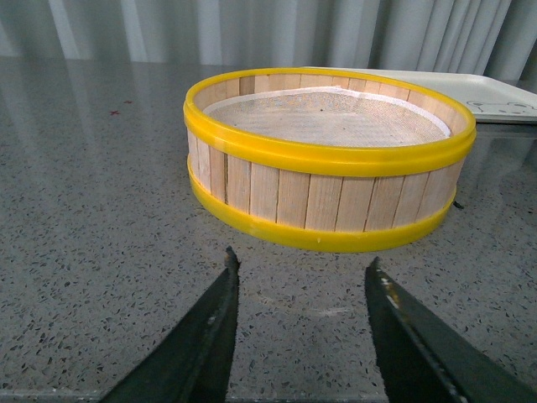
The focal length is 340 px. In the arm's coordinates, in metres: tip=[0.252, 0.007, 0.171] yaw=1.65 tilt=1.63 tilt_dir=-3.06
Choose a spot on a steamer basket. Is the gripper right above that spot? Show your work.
Steamer basket: pixel (299, 193)
Where the gripper would land: (287, 400)
Gap right in the image: about 0.009 m
Gap up in the image: about 0.089 m
Image right, in the arm's axes = (cos(yaw), sin(yaw)) = (cos(1.65), sin(1.65)) = (-0.079, 0.997)
Image up, in the arm's axes = (-sin(yaw), cos(yaw)) = (-0.997, -0.079)
Move = gap right * image right + gap up * image up = 0.009 * (-0.079, 0.997) + 0.089 * (-0.997, -0.079) = (-0.089, 0.002) m
New position = tip + move = (0.252, 0.007) + (-0.089, 0.002) = (0.163, 0.009) m
Distance to move = sqrt((-0.089)^2 + 0.002^2) = 0.089 m
Lined up (within 0.02 m)? 0.089 >= 0.02, so no
